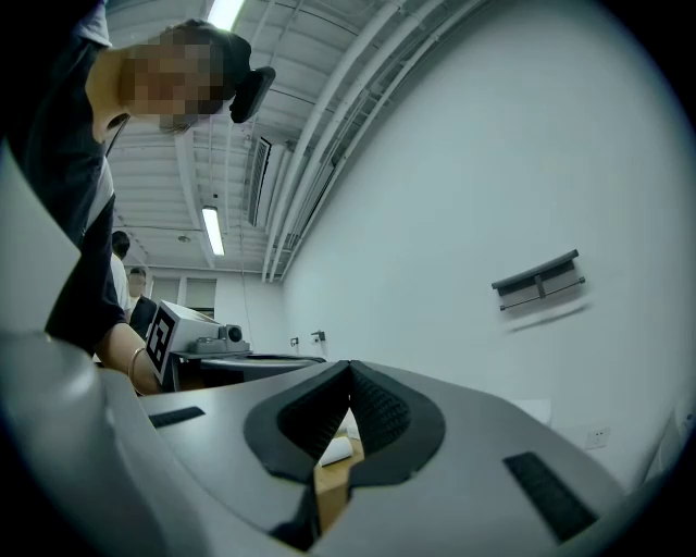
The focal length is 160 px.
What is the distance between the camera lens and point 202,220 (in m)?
1.815

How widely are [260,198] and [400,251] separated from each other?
1807mm

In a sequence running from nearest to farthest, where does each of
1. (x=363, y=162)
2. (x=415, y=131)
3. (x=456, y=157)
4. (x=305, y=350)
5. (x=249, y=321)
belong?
1. (x=456, y=157)
2. (x=415, y=131)
3. (x=363, y=162)
4. (x=305, y=350)
5. (x=249, y=321)

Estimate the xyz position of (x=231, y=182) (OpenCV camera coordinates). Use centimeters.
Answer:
(-149.8, -121.3, 162.1)

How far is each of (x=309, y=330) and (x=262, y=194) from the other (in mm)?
1811

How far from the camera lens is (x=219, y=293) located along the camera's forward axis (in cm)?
311.0

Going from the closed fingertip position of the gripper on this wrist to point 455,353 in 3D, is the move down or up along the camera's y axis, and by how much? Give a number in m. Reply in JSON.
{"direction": "down", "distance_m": 0.260}

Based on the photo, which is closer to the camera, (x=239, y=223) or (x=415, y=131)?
(x=415, y=131)

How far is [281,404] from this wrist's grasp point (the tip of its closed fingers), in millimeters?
59

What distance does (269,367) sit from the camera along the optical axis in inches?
4.24

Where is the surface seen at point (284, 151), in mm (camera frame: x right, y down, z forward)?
(-634, -1221, 1286)

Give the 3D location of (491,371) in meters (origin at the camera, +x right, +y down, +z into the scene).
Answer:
(0.526, 0.347, 0.453)

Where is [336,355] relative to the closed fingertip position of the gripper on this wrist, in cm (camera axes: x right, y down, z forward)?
(-12.3, 66.7, 135.6)

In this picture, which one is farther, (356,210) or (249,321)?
(249,321)

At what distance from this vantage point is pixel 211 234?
1.936 m

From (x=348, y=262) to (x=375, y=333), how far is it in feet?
2.016

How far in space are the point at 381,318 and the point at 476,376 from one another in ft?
1.983

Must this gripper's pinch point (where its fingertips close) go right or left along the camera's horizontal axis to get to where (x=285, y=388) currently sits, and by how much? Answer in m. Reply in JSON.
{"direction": "left", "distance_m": 0.022}

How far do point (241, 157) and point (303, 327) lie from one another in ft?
7.708

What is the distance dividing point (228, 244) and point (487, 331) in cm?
370.9

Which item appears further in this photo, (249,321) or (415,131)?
(249,321)

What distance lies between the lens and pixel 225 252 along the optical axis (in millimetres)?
2907

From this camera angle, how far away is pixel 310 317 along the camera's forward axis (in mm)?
2092

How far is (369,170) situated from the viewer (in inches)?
45.98

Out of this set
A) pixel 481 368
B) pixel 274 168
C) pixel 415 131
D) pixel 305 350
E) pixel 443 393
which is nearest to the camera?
pixel 443 393

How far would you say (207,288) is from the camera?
3.085 m

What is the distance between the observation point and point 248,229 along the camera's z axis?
2494 mm
